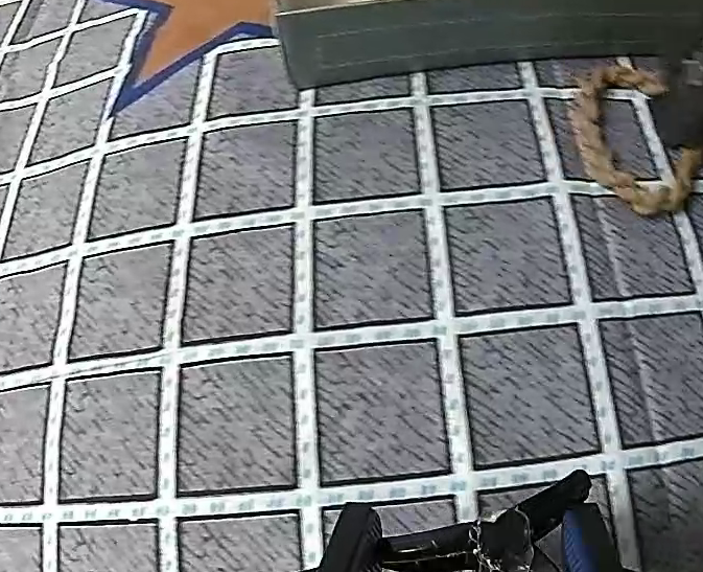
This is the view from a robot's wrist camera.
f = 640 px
Input: Which of the two, the point at column 656, row 421 or the point at column 613, row 161, is further from the camera? Reply in plain English.
Output: Comparing the point at column 613, row 161 and the point at column 656, row 421, the more distant object is the point at column 613, row 161.
Input: Checking: how far is the point at column 57, row 144 from my camera right now? Reply in plain English.
Output: Looking through the camera, the point at column 57, row 144 is about 23.1 centimeters away.
Input: From the camera's point of view, is the point at column 450, row 369 or the point at column 267, row 172 farther away? Reply in plain English.
Output: Checking the point at column 267, row 172 against the point at column 450, row 369, the farther from the camera turns out to be the point at column 267, row 172.
Input: Depth of the point at column 319, row 128 from the viewer? Reply in plain English.
Output: The distance between the camera and the point at column 319, row 128 comes out to 21.4 centimeters.
